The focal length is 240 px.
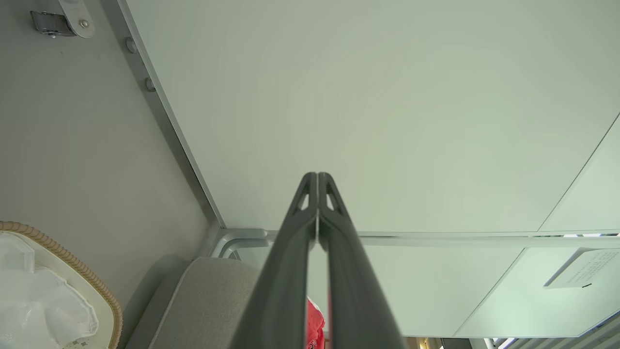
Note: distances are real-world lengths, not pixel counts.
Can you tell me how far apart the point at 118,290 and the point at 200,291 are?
0.18 meters

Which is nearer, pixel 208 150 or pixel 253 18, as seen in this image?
pixel 253 18

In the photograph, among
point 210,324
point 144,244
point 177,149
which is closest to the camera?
point 210,324

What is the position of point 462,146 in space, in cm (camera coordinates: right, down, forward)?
(39.2, -5.0, 59.8)

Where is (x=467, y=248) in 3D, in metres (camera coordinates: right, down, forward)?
(0.570, 0.301, 0.837)

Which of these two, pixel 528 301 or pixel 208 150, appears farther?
pixel 528 301

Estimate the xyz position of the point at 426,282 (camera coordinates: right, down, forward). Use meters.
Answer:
(0.498, 0.503, 0.996)

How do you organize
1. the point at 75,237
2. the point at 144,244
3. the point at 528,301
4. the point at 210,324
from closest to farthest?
1. the point at 75,237
2. the point at 210,324
3. the point at 144,244
4. the point at 528,301

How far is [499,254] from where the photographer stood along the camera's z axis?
841 millimetres

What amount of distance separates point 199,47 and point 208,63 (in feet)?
0.12

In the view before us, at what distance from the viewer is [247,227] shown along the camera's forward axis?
0.88m

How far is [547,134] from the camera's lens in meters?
0.55

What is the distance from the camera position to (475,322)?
3.785 feet

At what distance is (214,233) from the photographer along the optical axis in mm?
971

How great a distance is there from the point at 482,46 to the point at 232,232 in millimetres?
929

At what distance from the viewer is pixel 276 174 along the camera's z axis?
0.72 metres

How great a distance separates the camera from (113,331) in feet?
1.22

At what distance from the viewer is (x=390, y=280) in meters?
1.01

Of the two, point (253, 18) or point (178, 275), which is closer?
point (253, 18)

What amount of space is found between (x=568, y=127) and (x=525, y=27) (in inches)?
11.22

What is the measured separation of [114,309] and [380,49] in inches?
26.87

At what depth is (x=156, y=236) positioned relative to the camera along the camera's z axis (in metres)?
0.65

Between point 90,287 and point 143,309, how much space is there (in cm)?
33.2
